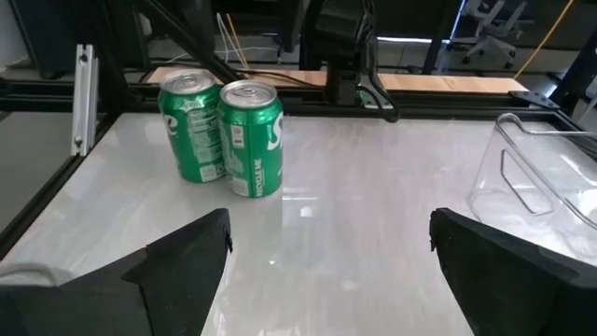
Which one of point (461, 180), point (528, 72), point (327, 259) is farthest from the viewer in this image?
point (528, 72)

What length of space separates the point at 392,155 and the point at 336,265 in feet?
0.662

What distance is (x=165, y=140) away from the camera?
421 millimetres

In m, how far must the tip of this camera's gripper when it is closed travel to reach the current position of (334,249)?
0.210

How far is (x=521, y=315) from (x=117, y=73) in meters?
0.508

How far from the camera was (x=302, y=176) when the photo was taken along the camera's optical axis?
385mm

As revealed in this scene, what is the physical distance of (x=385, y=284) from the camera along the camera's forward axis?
28.4 centimetres

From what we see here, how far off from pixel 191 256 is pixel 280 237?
24.0 centimetres

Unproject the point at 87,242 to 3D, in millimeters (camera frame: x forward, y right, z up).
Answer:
(294, -210, -72)

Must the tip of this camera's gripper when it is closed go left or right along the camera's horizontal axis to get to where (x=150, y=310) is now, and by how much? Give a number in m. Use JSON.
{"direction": "left", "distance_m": 0.042}

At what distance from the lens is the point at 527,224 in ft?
1.148

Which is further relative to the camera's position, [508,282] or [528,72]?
[528,72]

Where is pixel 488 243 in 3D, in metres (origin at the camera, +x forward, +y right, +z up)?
(0.077, 0.047, -0.019)

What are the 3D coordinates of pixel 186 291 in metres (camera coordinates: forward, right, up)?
(0.077, -0.030, -0.031)

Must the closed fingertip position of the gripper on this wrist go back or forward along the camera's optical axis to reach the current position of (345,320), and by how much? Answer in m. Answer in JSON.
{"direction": "forward", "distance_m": 0.148}

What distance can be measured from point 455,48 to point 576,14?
3.054 ft

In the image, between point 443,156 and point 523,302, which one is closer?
point 523,302

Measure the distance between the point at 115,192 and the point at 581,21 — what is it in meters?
3.545

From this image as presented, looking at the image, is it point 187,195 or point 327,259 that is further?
point 187,195

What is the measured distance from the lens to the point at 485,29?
9.980ft

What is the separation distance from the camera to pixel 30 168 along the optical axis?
364 mm

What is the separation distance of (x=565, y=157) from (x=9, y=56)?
2.724 metres

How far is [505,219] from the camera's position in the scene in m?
0.353

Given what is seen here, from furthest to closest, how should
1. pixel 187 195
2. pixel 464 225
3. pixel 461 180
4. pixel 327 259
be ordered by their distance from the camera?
pixel 461 180, pixel 187 195, pixel 327 259, pixel 464 225

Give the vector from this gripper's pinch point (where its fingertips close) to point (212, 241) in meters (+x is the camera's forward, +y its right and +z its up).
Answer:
(-0.018, -0.038, -0.003)

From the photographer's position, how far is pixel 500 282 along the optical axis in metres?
0.073

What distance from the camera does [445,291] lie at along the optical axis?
0.282m
